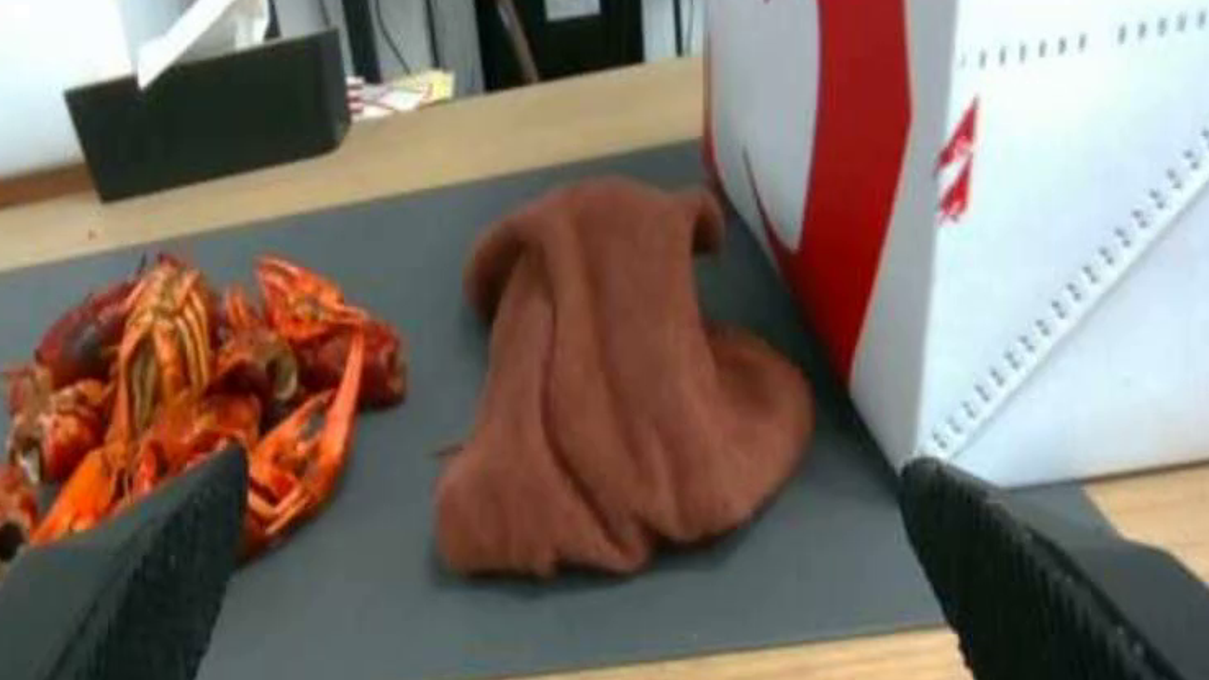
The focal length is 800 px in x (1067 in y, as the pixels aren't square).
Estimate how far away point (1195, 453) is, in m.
0.240
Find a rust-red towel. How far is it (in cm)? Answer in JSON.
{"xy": [616, 374], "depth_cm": 24.8}
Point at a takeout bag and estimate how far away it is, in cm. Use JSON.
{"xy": [1027, 125], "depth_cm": 20.2}
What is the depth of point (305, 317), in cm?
36.8
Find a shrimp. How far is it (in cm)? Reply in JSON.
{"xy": [158, 387], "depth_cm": 32.2}
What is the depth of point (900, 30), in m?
0.218
